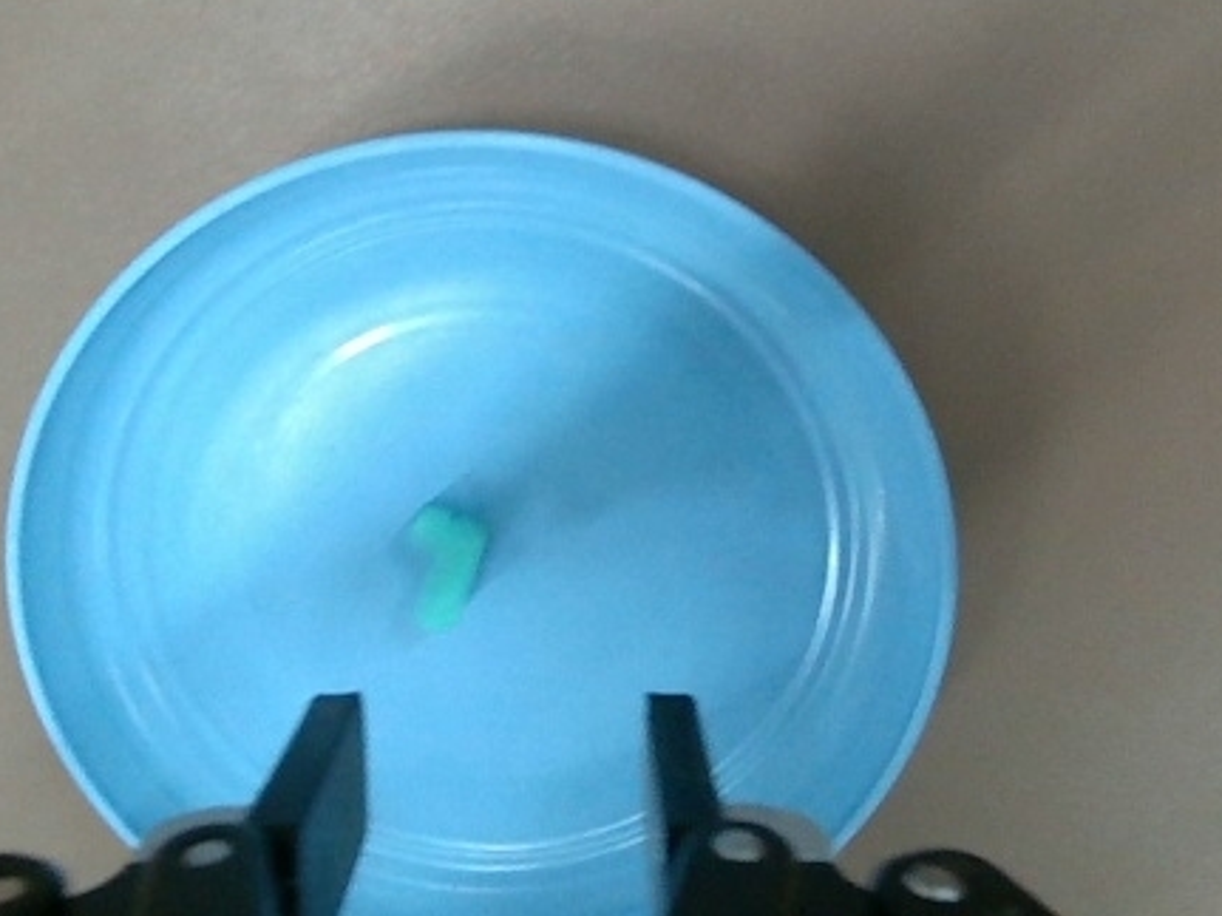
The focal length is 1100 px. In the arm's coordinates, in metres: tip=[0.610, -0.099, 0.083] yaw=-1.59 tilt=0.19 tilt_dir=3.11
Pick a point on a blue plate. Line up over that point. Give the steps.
Blue plate: pixel (197, 415)
Where the gripper would land: (523, 516)
Gap right in the picture ≈ -0.069 m
Gap up in the picture ≈ 0.027 m
Picture right, in the arm's axes = (cos(yaw), sin(yaw)) = (cos(-1.59), sin(-1.59)) = (-0.019, -1.000)
Picture up, in the arm's axes = (-sin(yaw), cos(yaw)) = (1.000, -0.019)
Move = gap right * picture right + gap up * picture up = -0.069 * (-0.019, -1.000) + 0.027 * (1.000, -0.019) = (0.028, 0.068) m
Goal = tip + move = (0.610, -0.099) + (0.028, 0.068) = (0.638, -0.031) m
Length of the move = sqrt(0.028^2 + 0.068^2) = 0.074 m
Already lined up (within 0.02 m)? 0.074 >= 0.02, so no
